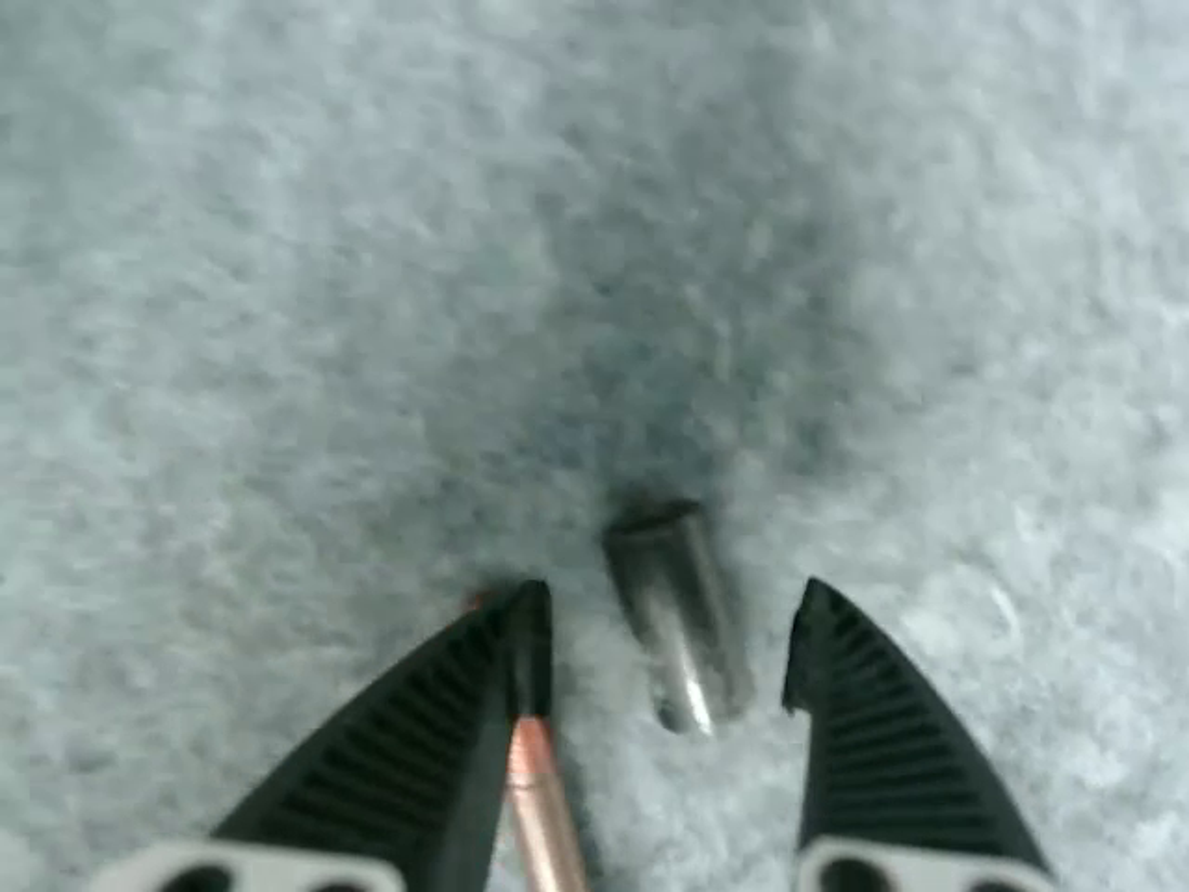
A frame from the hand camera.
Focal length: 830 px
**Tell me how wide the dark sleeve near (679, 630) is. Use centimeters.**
~2cm

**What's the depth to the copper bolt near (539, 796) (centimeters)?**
~13cm

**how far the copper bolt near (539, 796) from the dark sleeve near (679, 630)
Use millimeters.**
~34mm

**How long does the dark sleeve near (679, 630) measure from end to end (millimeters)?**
~37mm

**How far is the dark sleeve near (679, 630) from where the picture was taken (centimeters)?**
~13cm

